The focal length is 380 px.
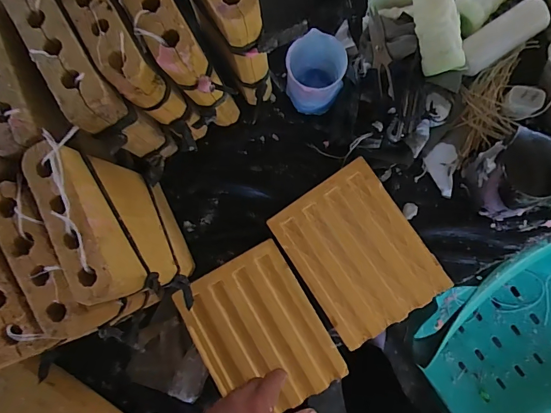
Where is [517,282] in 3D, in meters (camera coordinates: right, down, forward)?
(0.537, 0.168, 0.829)

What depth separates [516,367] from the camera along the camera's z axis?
806 mm

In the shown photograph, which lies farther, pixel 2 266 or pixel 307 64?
pixel 307 64

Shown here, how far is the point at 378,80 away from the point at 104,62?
34.1cm

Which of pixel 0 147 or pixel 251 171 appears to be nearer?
pixel 0 147

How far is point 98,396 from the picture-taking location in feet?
1.738

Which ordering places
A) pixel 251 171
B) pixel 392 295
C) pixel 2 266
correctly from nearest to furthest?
pixel 2 266 < pixel 392 295 < pixel 251 171

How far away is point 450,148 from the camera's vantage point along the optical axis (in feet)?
1.664

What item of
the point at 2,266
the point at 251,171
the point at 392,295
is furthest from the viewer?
the point at 251,171

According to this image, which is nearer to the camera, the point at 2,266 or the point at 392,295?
the point at 2,266

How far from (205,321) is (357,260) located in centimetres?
22.1

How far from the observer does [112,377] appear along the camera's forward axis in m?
0.534

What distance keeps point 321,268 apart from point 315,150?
0.551ft

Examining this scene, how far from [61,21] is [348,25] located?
37.7 centimetres

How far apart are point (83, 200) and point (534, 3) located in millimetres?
584

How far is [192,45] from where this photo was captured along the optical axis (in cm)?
37.5

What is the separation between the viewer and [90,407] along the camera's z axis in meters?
0.522

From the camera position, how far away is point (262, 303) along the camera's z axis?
20.22 inches

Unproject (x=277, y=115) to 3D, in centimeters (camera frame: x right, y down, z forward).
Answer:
(0.3, -13.5, 56.5)

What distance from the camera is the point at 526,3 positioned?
0.487 metres

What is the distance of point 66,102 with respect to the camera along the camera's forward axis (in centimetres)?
37.7

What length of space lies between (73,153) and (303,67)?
0.324 meters

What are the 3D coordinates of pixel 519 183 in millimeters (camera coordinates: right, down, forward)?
(316, -30, 487)
